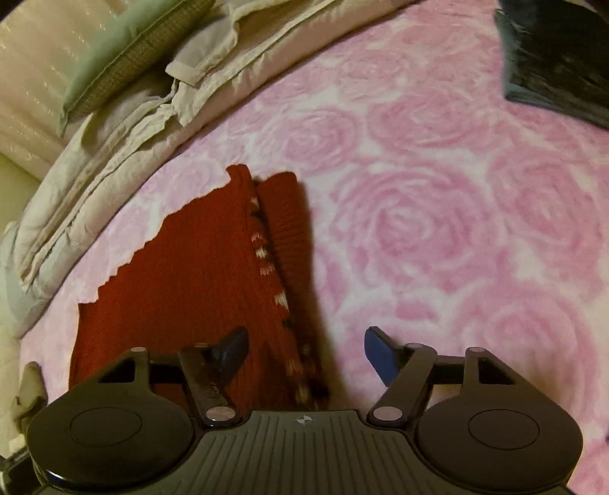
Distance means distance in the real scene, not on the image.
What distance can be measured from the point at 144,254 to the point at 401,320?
13.12 inches

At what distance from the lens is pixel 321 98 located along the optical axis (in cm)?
33.5

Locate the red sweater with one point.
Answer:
(183, 274)

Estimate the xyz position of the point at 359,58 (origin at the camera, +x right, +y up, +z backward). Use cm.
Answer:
(8.0, 30.5, -34.3)

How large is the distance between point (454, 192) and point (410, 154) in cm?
6.1

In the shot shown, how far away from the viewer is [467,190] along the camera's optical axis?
206mm

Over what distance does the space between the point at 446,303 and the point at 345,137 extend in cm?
20.2

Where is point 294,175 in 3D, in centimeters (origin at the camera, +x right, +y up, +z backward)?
(-1.2, 9.0, -28.4)

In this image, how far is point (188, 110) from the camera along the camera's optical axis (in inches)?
16.66

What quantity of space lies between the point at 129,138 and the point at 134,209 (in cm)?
14.4

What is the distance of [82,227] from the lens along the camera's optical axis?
1.730ft

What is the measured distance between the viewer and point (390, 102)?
28.1 cm

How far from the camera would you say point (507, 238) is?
178mm

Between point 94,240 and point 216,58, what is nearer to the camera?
point 216,58

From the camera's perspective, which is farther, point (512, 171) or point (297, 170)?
point (297, 170)

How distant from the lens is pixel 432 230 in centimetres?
20.9

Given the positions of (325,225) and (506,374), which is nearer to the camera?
(506,374)

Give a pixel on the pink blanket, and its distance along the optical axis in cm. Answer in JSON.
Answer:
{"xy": [438, 229], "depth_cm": 20.7}

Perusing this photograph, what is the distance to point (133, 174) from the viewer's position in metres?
0.485
